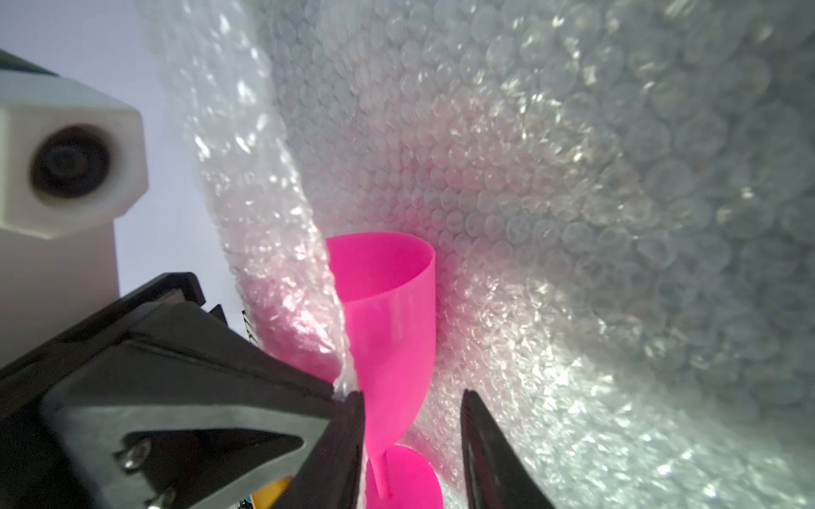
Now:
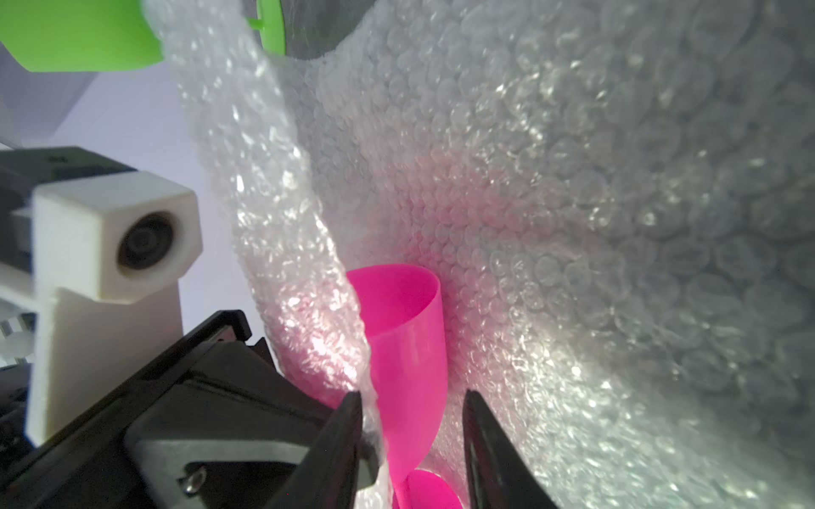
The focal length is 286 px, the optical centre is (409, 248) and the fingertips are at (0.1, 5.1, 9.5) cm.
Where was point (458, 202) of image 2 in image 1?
[475, 162]
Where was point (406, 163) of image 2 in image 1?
[418, 116]
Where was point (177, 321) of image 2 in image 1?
[112, 279]
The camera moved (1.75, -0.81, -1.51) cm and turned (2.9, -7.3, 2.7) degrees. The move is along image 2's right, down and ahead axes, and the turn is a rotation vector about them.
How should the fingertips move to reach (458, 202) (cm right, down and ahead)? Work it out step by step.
Same point in image 1: (475, 162)
Lens distortion: small
With the camera's turn undone = (475, 162) rotated by (-2.9, 7.3, -2.7) degrees = (510, 171)
Parallax in x = 510 - 458 = 52 px
Pixels from centre = 510 - 409 = 101 px
Depth = (focal length * move right - pixels from centre * move ahead) / parallax = (286 * 1.75 - 101 * (-1.51)) / 52 = (500.5 - (-152.51)) / 52 = 653.01 / 52 = 12.6 cm
Right of the camera = (x - centre x) * depth / focal length = (458 - 409) * 12.6 / 286 = 2.2 cm
Down from the camera = (y - centre y) * depth / focal length = (202 - 248) * 12.6 / 286 = -2.0 cm
From the fingertips = (right, down, depth) - fingertips = (2.2, -2.0, 12.6) - (0.1, 5.1, 9.5) = (2.1, -7.1, 3.1) cm
Is that point where the fingertips would close? no
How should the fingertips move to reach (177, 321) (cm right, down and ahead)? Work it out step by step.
Same point in image 1: (112, 279)
Lens distortion: small, but non-square pixels can throw off triangulation
Depth by eye ≈ 11.4 cm
Right of the camera ≈ -9.3 cm
Down from the camera ≈ 2.7 cm
From the fingertips = (right, down, depth) - fingertips = (-9.3, 2.7, 11.4) - (0.1, 5.1, 9.5) = (-9.4, -2.4, 1.9) cm
Is that point where the fingertips would close? no
